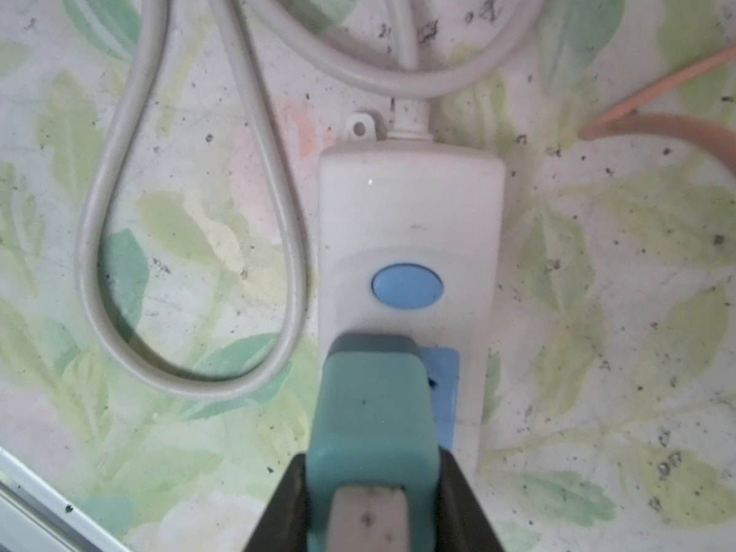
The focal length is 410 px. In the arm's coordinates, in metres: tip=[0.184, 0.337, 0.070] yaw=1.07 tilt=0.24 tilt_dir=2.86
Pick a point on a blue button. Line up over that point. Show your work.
Blue button: at (406, 286)
Going straight down, the gripper lands at: (375, 344)
Offset right in the picture ~ 0.010 m
Offset up in the picture ~ 0.033 m
Picture right, in the arm's axes = (cos(yaw), sin(yaw)) = (cos(1.07), sin(1.07)) = (0.480, 0.877)
Picture up, in the arm's axes = (-sin(yaw), cos(yaw)) = (-0.877, 0.480)
Move = offset right * picture right + offset up * picture up = 0.010 * (0.480, 0.877) + 0.033 * (-0.877, 0.480) = (-0.024, 0.025) m
Target = tip + move = (0.184, 0.337) + (-0.024, 0.025) = (0.160, 0.362) m
Distance to move = sqrt((-0.024)**2 + 0.025**2) = 0.035 m
Lined up before the move (within 0.02 m)? 0.035 >= 0.02, so no
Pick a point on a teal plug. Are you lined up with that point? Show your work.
Teal plug: at (372, 402)
Going straight down, the gripper lands at: (375, 344)
Offset right in the picture ~ 0.002 m
Offset up in the picture ~ 0.019 m, after correcting for the viewing angle (in raw pixels, the point is below the landing spot)
Picture right, in the arm's axes = (cos(yaw), sin(yaw)) = (cos(1.07), sin(1.07)) = (0.480, 0.877)
Picture up, in the arm's axes = (-sin(yaw), cos(yaw)) = (-0.877, 0.480)
Move = offset right * picture right + offset up * picture up = 0.002 * (0.480, 0.877) + 0.019 * (-0.877, 0.480) = (-0.016, 0.011) m
Target = tip + move = (0.184, 0.337) + (-0.016, 0.011) = (0.168, 0.348) m
Distance to move = sqrt((-0.016)**2 + 0.011**2) = 0.019 m
Lined up (within 0.02 m)? 0.019 < 0.02, so yes
